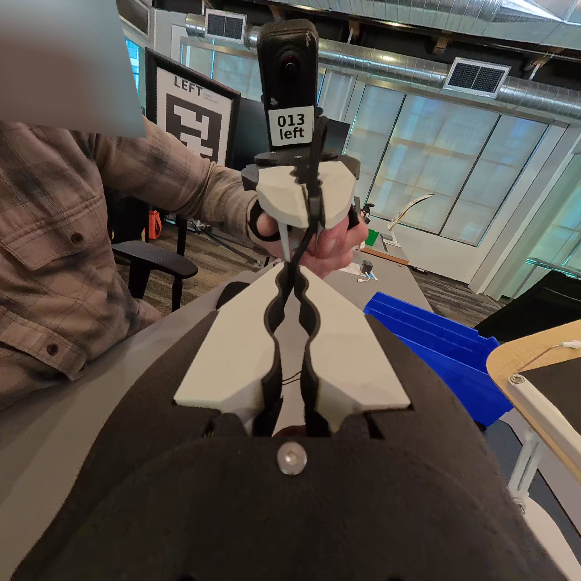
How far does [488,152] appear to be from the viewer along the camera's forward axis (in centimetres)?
412.7

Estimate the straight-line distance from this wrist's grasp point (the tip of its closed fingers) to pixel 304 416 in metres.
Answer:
0.292

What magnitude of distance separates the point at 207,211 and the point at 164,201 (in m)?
0.068

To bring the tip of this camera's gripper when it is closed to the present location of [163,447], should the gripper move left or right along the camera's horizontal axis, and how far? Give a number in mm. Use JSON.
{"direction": "left", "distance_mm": 29}

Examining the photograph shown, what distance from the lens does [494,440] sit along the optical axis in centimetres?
42.1

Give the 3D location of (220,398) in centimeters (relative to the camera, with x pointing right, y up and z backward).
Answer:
(-1.9, -2.9, -6.5)

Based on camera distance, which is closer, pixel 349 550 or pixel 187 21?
pixel 349 550

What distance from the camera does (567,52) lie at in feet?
9.005

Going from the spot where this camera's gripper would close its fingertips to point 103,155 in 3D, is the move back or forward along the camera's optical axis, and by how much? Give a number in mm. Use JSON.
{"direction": "forward", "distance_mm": 173}

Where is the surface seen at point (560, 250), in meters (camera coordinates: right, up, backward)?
(4.617, 0.691, -4.167)

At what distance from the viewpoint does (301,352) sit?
0.501 meters

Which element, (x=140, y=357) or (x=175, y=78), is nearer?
(x=140, y=357)

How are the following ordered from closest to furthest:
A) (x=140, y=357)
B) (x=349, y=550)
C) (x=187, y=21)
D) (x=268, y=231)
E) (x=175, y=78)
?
(x=349, y=550) < (x=268, y=231) < (x=140, y=357) < (x=175, y=78) < (x=187, y=21)

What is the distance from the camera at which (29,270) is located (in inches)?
10.15

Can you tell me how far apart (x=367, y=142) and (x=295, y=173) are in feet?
17.335

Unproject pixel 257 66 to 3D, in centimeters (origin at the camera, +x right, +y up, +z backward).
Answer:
(-60.9, 418.6, -456.0)

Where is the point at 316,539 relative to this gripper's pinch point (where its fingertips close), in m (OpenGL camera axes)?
(0.004, -0.055, 0.113)

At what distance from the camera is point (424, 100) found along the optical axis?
4106 mm

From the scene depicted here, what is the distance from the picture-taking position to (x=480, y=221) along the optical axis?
447.0cm

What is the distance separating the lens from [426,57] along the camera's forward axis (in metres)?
3.642

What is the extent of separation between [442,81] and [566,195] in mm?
2542

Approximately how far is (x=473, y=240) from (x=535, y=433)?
548.4cm

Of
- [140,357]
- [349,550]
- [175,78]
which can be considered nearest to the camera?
[349,550]

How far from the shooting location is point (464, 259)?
466.1 cm

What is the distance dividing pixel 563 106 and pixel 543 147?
0.837 meters

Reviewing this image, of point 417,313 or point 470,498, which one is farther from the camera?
point 417,313

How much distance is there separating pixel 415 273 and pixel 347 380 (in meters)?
5.230
